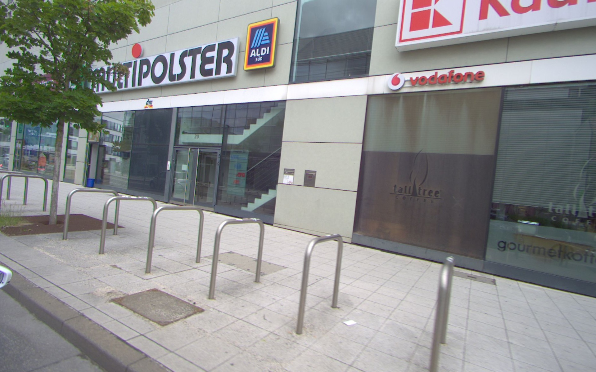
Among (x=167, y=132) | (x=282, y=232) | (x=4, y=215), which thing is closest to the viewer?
(x=4, y=215)

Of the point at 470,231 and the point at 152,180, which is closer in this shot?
the point at 470,231

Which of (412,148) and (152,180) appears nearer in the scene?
(412,148)

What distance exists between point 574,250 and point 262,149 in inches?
371

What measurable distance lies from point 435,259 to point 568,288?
2.34 metres

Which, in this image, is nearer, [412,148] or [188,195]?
[412,148]

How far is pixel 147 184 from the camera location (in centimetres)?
1301

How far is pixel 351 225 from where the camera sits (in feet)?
26.6

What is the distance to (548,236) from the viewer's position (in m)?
6.02

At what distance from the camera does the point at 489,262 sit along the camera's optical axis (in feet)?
21.2

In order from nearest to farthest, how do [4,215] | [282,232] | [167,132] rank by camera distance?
1. [4,215]
2. [282,232]
3. [167,132]

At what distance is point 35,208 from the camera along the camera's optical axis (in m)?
8.08

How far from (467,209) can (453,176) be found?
2.53 ft

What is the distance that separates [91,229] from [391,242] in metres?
6.73

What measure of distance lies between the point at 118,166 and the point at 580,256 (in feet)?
57.0

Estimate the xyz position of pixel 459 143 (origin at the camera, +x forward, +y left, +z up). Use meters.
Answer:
(6.89, -3.60, 1.09)

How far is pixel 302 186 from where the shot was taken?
29.5ft

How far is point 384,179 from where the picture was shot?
773 cm

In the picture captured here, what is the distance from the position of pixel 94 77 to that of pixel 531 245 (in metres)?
9.55

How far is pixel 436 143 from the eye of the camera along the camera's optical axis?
714 centimetres

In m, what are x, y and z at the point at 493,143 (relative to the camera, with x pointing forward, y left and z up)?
(6.55, -4.16, 1.04)

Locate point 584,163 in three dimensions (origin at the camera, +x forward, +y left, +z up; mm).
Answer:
(5819, -5429, 558)

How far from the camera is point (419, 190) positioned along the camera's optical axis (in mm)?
7283
